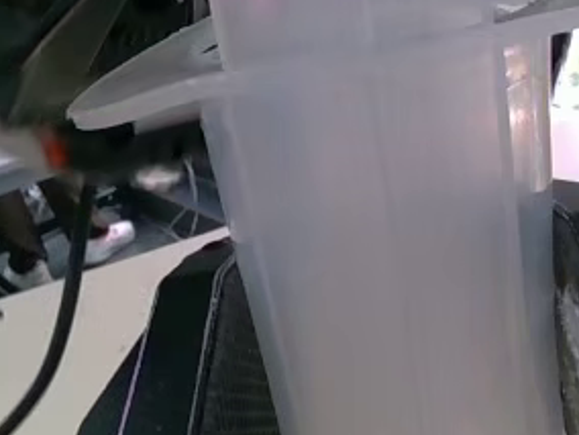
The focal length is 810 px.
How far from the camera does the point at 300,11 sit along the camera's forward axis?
0.072 meters

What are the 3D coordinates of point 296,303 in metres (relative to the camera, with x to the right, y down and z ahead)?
(0.001, 0.009, 0.081)

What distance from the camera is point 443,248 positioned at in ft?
0.252

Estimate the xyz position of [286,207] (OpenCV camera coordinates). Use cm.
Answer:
(0.0, -0.1, 7.8)

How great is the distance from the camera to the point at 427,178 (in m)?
0.075

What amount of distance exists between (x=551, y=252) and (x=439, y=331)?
1.6 cm

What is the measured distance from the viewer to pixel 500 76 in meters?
0.075

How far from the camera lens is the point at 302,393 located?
3.37 inches

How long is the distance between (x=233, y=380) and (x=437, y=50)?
3.6 centimetres

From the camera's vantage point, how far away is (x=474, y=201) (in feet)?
0.251

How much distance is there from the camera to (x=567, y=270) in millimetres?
81

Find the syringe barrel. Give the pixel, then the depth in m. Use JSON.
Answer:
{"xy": [396, 264], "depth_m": 0.077}

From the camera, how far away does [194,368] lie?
0.072 m

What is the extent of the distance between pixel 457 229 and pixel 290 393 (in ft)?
0.084

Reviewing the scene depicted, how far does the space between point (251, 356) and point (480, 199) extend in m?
0.029
